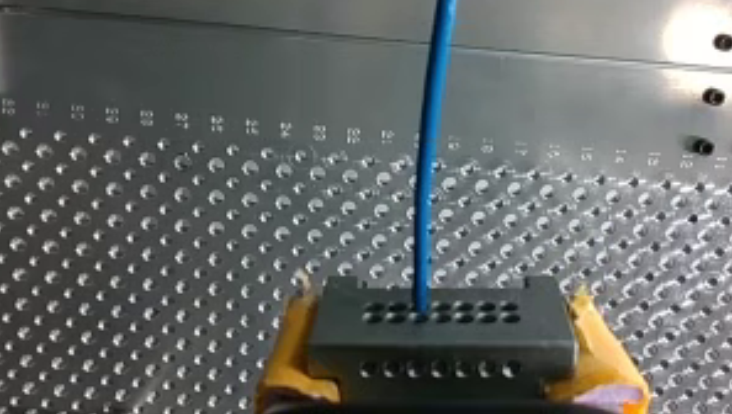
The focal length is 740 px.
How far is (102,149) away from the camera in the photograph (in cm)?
45.3

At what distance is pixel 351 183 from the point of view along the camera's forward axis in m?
0.449

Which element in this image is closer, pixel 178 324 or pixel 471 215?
pixel 471 215

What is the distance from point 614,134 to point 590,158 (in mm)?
20

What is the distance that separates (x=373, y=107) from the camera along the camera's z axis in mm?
434

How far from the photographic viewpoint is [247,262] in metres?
0.470

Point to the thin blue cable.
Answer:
[432, 124]

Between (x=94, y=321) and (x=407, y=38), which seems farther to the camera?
(x=94, y=321)

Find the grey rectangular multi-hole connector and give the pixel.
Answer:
(442,328)

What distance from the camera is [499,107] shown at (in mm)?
428

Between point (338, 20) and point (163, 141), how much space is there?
0.412ft

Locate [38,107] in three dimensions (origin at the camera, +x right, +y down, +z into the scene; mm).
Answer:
(-188, -57, 449)

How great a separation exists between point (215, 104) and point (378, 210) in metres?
0.113

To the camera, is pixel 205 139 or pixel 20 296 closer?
pixel 205 139

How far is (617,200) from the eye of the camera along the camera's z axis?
0.441 m

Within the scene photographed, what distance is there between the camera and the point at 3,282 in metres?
0.483

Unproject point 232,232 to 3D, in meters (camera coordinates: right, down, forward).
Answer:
(-0.081, 0.016, 0.462)

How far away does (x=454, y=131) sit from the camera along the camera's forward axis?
1.427 ft

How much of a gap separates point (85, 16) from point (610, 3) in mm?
293
